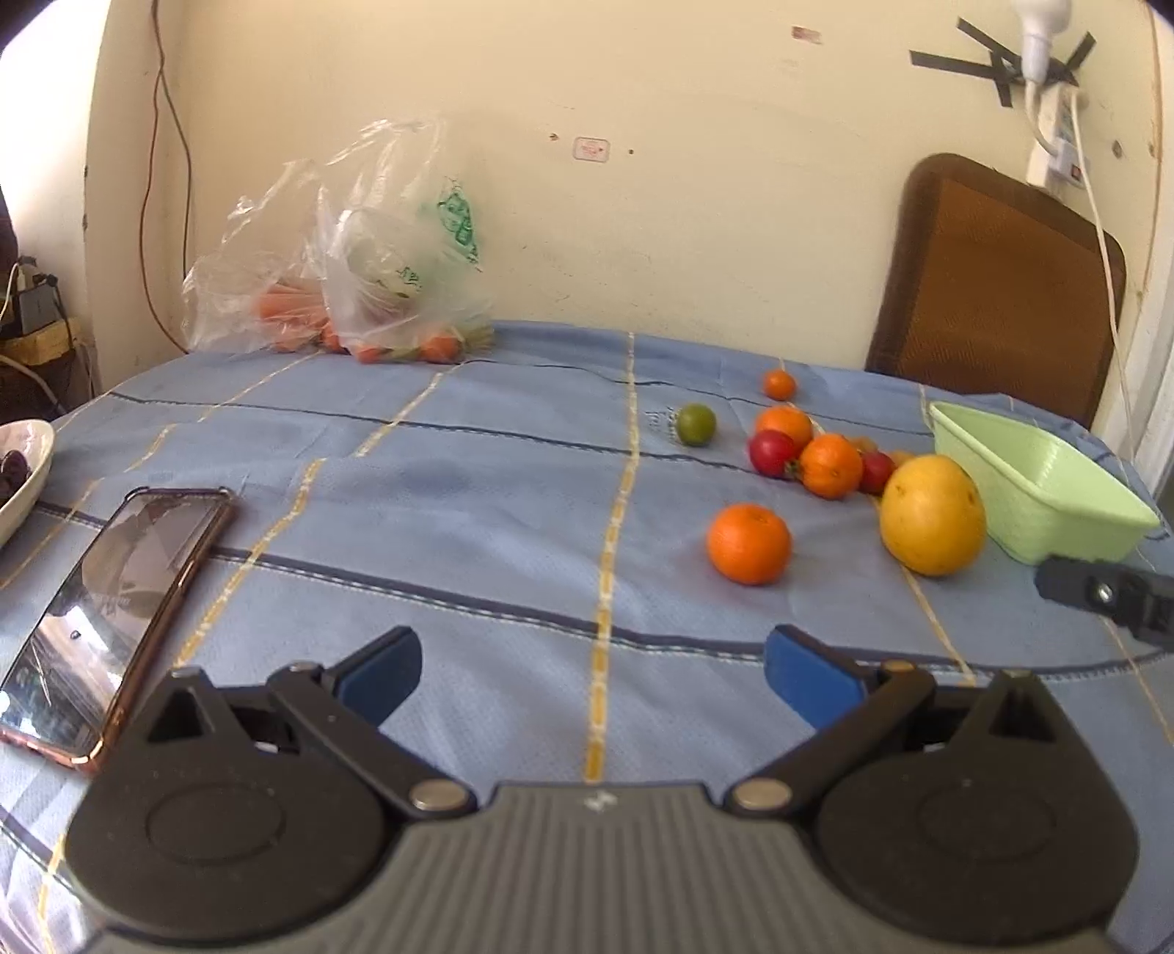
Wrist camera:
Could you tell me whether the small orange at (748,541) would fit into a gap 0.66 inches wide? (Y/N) N
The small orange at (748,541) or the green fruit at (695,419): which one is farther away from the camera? The green fruit
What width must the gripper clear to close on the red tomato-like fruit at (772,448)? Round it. About 1 inch
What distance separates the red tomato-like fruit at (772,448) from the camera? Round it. About 13 inches
